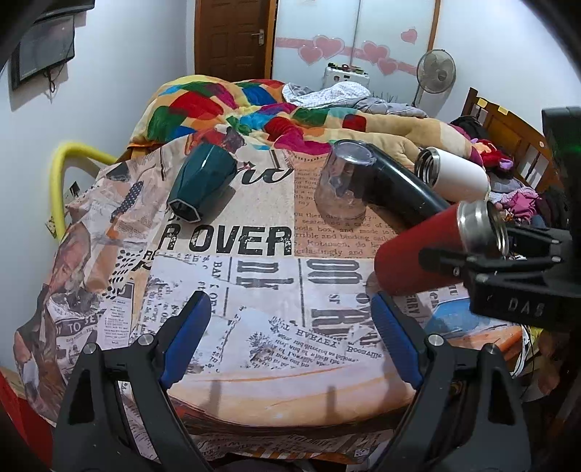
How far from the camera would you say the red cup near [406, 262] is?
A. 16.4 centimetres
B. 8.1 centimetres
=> A. 16.4 centimetres
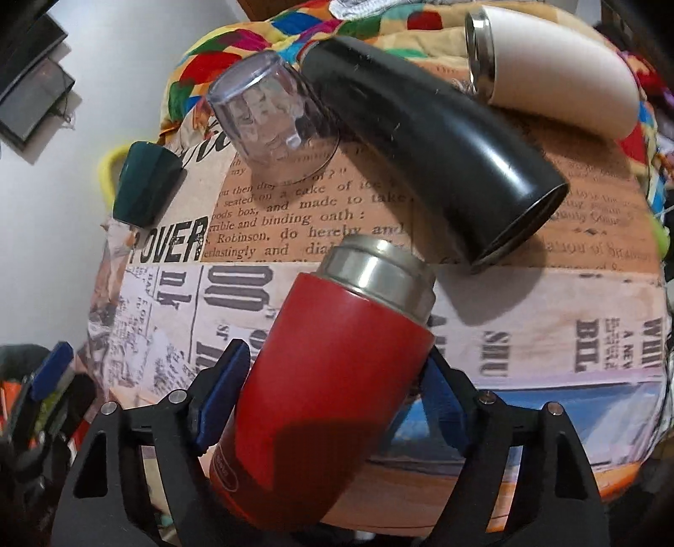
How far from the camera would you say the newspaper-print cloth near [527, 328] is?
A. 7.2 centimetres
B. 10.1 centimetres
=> B. 10.1 centimetres
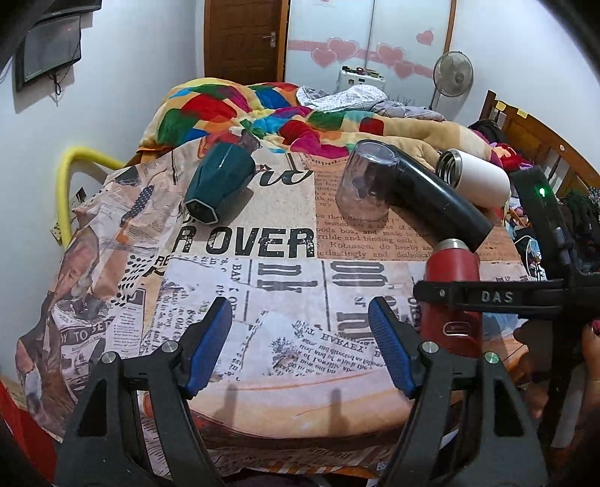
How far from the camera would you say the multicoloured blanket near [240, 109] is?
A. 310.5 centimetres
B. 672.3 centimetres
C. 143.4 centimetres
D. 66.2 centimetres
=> D. 66.2 centimetres
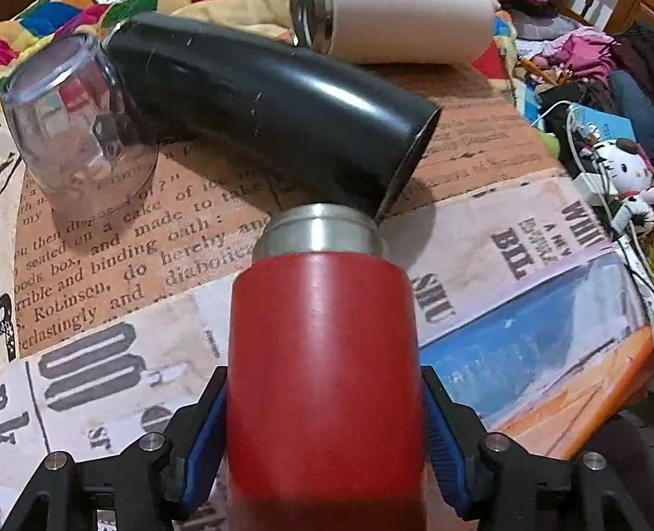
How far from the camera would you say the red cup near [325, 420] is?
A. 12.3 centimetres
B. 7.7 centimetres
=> B. 7.7 centimetres
